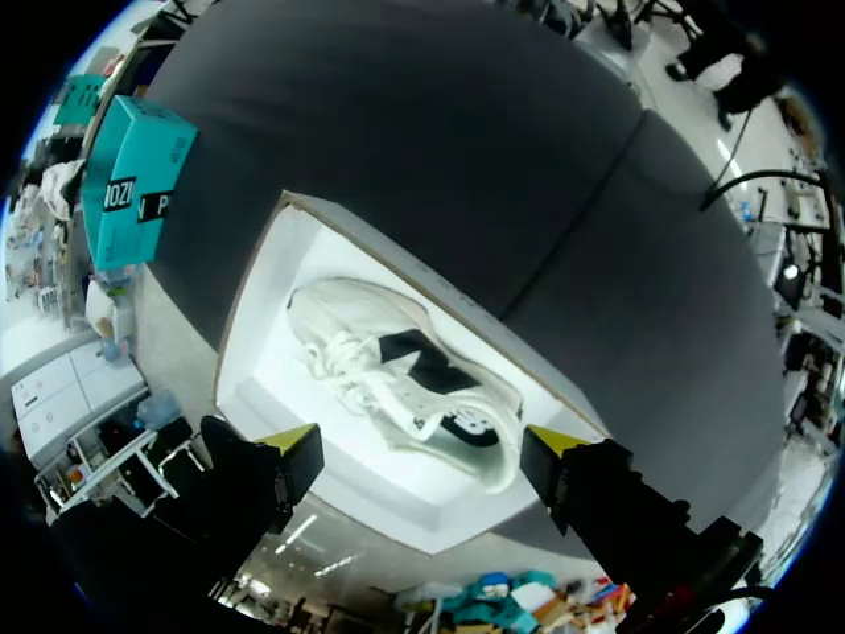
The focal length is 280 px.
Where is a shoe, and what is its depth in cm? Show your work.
Pixel: (374, 346)
Endpoints: (373, 420), (441, 343)
Size in pixels = √((441 - 373)² + (420 - 343)²) = 103 px
True size ≈ 9.9 cm
Depth = focal length × true size / size in pixels = 280 × 9.9 / 103 = 26.9 cm
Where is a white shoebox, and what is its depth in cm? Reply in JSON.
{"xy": [415, 498], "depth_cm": 37.5}
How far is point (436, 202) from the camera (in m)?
0.276
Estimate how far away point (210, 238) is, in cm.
32.9
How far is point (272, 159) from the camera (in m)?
0.285
